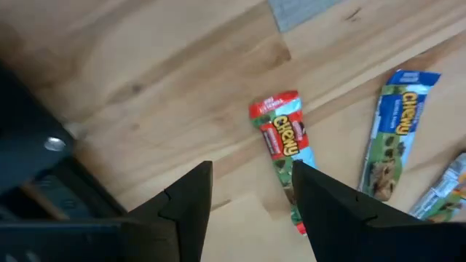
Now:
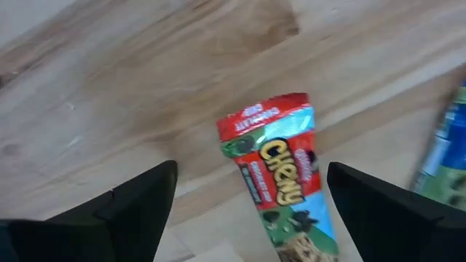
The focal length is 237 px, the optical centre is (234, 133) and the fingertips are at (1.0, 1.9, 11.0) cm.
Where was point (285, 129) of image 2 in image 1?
[286, 110]
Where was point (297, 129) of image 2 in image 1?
[293, 109]
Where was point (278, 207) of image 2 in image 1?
[284, 157]
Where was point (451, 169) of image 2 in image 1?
[383, 133]
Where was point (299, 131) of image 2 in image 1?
[294, 110]
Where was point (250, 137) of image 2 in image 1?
[268, 115]
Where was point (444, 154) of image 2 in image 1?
[379, 125]
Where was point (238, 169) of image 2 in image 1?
[261, 135]
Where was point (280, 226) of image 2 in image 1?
[286, 171]
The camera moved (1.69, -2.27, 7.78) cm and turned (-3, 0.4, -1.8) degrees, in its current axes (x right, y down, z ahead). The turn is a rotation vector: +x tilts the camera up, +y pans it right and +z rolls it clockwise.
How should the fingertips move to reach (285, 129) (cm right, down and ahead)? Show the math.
Match in image 1: (286, 110)
Lens distortion: small
Corrected for the turn = (286, 110) rotated by (3, -0.4, 1.8) degrees = (285, 99)
Disparity in y = 99 − 129 = -30 px
Pixels from centre = 99 − 133 = -34 px
Depth = (focal length × move down − pixels from centre × move ahead) / disparity = (237 × (-2.27) − (-34) × 7.78) / (-30) = (-537.99 − (-264.52)) / (-30) = -273.47 / (-30) = 9.1 cm
Right of the camera = (x − centre x) × depth / focal length = (285 − 234) × 9.1 / 237 = 2.0 cm
Down from the camera = (y − centre y) × depth / focal length = (129 − 133) × 9.1 / 237 = -0.2 cm
Offset = (right, down, depth) − fingertips = (2.0, -0.2, 9.1) − (1.0, 1.9, 11.0) = (1.0, -2.1, -1.9) cm
If I closed now, would that point be between the fingertips? no
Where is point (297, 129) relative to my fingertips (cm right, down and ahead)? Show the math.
Match in image 1: (293, 109)
Lens distortion: small
Corrected for the turn = (293, 109) rotated by (3, -0.4, 1.8) degrees = (293, 98)
Disparity in y = 98 − 129 = -31 px
Pixels from centre = 98 − 133 = -35 px
Depth = (focal length × move down − pixels from centre × move ahead) / disparity = (237 × (-2.27) − (-35) × 7.78) / (-31) = (-537.99 − (-272.3)) / (-31) = -265.69 / (-31) = 8.6 cm
Right of the camera = (x − centre x) × depth / focal length = (297 − 234) × 8.6 / 237 = 2.3 cm
Down from the camera = (y − centre y) × depth / focal length = (129 − 133) × 8.6 / 237 = -0.1 cm
Offset = (right, down, depth) − fingertips = (2.3, -0.1, 8.6) − (1.0, 1.9, 11.0) = (1.3, -2.0, -2.4) cm
If I closed now, would that point be between the fingertips? no
